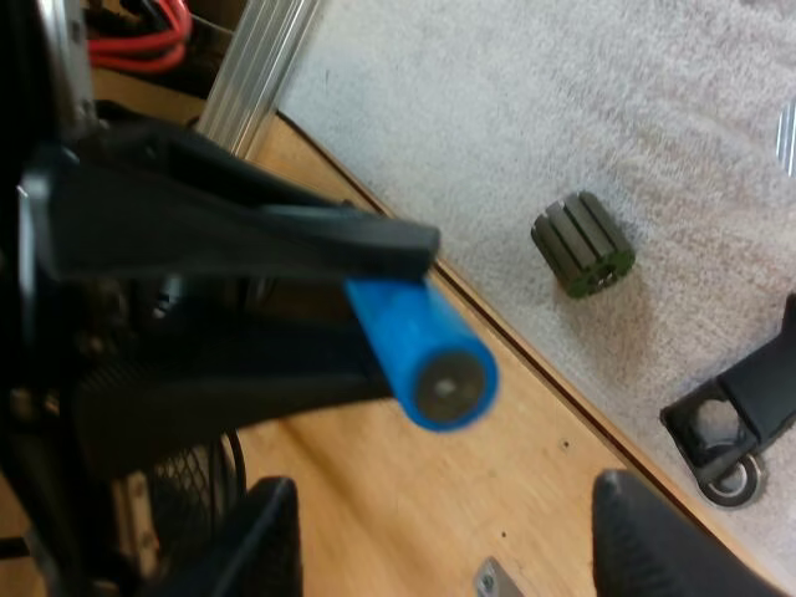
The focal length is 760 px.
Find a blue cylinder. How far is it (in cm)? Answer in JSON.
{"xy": [440, 370], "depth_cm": 13.1}
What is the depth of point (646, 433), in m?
0.39
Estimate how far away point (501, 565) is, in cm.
44.2
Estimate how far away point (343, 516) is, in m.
0.54
